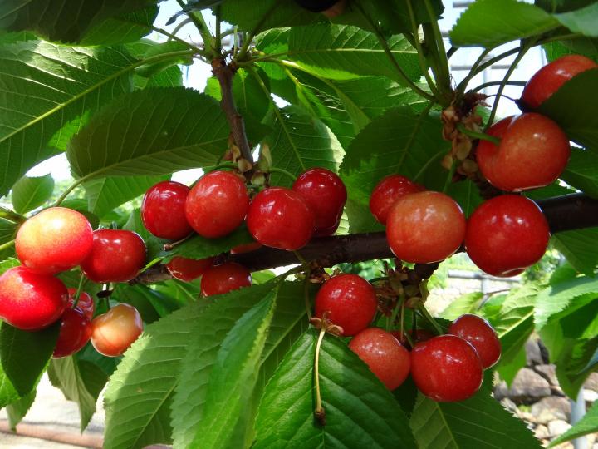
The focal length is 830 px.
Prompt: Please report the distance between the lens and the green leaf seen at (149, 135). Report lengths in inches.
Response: The z-distance from the camera to the green leaf seen at (149, 135) is 11.1 in.

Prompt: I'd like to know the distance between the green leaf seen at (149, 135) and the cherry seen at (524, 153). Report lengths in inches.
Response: The real-world distance between the green leaf seen at (149, 135) and the cherry seen at (524, 153) is approximately 5.0 in.

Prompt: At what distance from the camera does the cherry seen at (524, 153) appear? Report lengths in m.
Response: The estimated depth of the cherry seen at (524, 153) from the camera is 0.221 m.

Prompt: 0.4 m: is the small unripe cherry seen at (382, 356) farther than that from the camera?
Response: No.

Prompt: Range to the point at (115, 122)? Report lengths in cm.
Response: In camera coordinates, the point at (115, 122) has a depth of 27.3 cm.

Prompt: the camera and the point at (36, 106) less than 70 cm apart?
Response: Yes.

